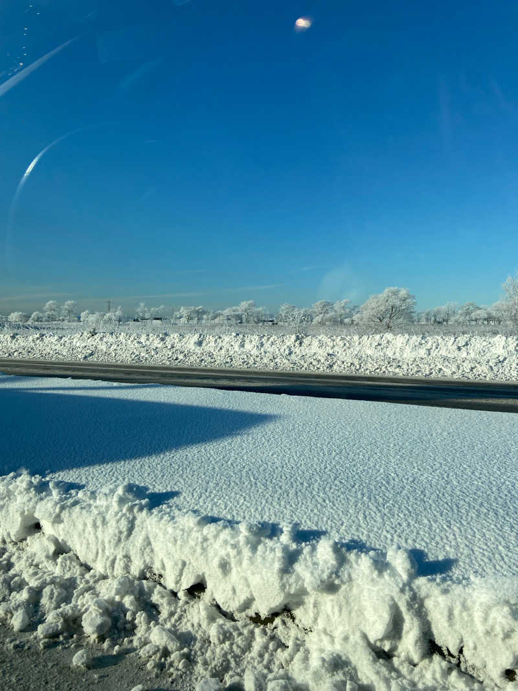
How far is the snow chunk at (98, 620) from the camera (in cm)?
234.4
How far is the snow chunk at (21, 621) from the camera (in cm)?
240.8
